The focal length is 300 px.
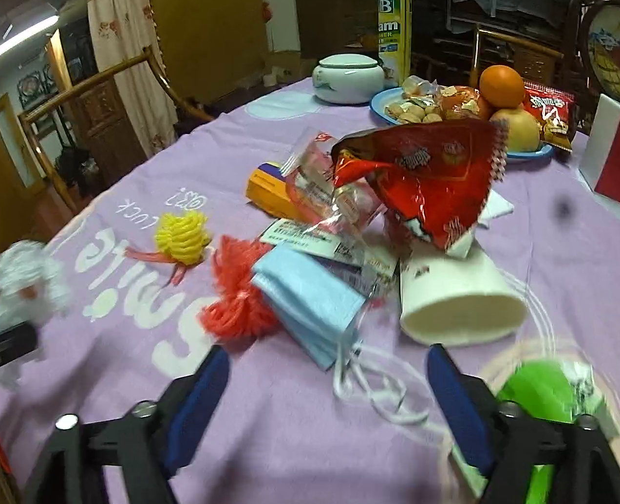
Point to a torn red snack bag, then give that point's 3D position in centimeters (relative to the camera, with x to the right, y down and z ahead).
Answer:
[424, 177], at (6.7, -4.5, 16.4)

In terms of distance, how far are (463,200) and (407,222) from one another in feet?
0.118

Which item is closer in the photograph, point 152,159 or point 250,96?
point 152,159

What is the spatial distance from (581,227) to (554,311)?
0.151 metres

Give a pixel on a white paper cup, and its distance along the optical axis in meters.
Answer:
(459,300), 0.147 meters

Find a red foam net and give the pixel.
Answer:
(236, 300)

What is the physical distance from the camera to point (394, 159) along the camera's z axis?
0.169 m

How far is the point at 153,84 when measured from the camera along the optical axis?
4.662 feet

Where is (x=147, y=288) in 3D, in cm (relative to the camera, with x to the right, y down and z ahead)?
(-14.2, 2.9, 23.4)

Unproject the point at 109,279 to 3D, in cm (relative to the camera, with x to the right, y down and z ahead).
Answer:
(-19.9, 2.4, 24.7)

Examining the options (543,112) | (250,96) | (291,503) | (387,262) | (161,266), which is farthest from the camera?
(250,96)

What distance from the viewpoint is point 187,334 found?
19.7 cm

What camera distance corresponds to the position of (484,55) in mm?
2498

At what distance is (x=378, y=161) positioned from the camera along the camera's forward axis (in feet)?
0.555

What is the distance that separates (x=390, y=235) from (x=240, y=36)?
93.95 inches

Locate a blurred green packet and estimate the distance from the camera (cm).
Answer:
(541,390), 9.5 cm

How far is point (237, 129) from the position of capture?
44.8cm

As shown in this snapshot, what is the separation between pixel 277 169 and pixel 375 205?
12.1cm

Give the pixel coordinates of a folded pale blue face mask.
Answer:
[311,300]

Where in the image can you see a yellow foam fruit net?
(180,236)

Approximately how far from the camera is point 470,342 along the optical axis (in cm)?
16.8

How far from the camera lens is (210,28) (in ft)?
5.157

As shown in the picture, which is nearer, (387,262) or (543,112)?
(387,262)
